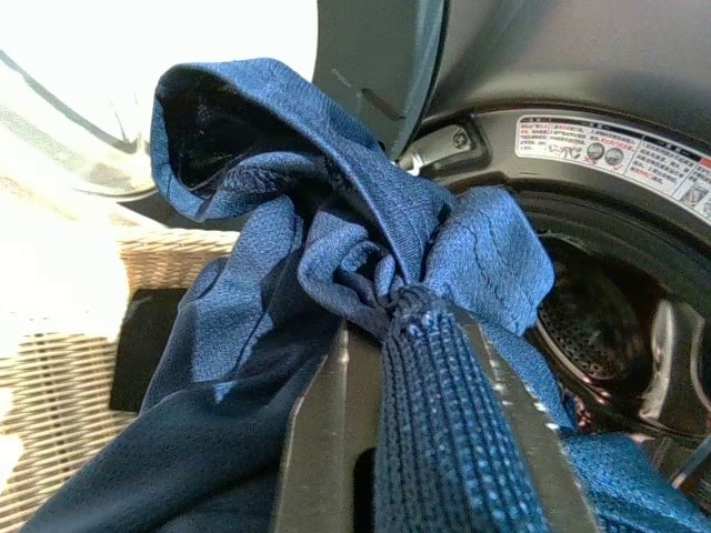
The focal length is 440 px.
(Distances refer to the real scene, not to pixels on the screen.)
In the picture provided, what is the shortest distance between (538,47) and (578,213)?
9.0 centimetres

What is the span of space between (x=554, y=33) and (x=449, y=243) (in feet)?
0.538

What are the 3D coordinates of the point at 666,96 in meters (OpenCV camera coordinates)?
(0.137, -0.076, 0.187)

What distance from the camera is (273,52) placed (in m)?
0.227

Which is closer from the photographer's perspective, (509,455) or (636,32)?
(509,455)

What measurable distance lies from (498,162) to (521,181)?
0.019m

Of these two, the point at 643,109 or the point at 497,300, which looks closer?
the point at 497,300

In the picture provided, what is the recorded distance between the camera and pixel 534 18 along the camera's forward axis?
0.220 meters

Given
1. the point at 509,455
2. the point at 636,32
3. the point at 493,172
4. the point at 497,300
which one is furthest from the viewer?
the point at 493,172

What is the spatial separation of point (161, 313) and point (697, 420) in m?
0.328

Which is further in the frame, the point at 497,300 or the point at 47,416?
the point at 47,416

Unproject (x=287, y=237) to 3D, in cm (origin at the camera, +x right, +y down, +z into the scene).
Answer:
(-1.9, -1.0, 12.5)

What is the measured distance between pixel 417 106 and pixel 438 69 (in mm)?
23

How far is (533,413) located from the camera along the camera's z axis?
0.217 feet

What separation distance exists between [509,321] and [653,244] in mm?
131

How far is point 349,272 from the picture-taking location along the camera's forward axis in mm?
116

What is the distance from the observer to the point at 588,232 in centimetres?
23.4

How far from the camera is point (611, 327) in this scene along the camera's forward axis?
246 millimetres

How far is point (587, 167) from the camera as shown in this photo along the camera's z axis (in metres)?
0.221

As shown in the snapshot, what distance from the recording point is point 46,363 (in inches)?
10.44

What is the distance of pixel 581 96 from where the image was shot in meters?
0.213

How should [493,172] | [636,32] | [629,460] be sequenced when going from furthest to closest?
[493,172] > [636,32] > [629,460]

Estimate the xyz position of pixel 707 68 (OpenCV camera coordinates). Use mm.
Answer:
(144, -82, 175)
